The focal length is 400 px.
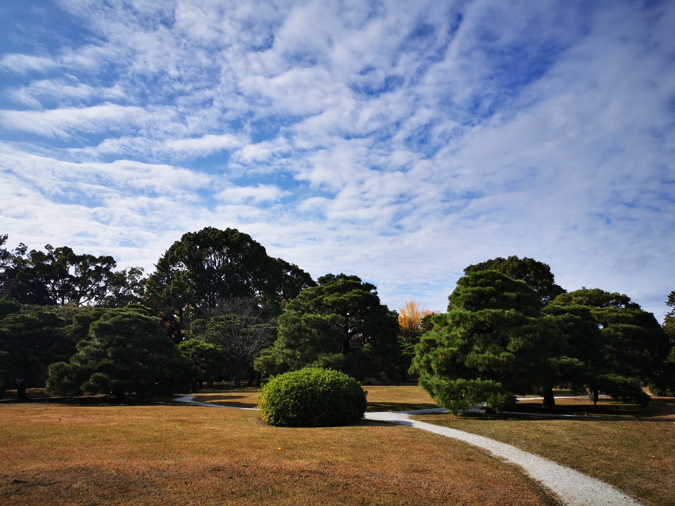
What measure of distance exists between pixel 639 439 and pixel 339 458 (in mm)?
7510

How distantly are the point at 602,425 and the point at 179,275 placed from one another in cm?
4116

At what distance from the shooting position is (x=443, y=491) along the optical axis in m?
5.83

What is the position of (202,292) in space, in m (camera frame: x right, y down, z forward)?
(-14.44, 4.19, 43.09)

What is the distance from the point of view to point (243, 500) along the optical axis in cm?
510

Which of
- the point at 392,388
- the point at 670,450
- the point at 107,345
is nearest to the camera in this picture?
the point at 670,450

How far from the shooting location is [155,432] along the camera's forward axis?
9.52m

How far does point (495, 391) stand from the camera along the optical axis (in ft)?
42.4

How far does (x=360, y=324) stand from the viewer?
22.6 meters

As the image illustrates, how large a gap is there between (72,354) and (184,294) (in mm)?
21030

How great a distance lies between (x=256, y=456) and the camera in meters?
7.14

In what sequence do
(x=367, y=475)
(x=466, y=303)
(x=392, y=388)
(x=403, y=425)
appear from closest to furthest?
(x=367, y=475)
(x=403, y=425)
(x=466, y=303)
(x=392, y=388)

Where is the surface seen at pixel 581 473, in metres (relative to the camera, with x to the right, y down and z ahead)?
(4.37, 3.94, 7.18)

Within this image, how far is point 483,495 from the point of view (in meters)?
5.76

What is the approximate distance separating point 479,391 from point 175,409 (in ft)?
37.2

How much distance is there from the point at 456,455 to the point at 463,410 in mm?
7440

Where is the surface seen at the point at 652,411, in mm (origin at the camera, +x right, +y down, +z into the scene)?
(12610, 6341, 16094)

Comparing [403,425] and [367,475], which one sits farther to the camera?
[403,425]

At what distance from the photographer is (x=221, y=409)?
16.3 m

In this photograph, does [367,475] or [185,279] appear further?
[185,279]

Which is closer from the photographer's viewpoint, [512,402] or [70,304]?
[512,402]

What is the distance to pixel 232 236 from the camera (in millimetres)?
45469

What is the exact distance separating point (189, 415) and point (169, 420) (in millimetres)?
1518
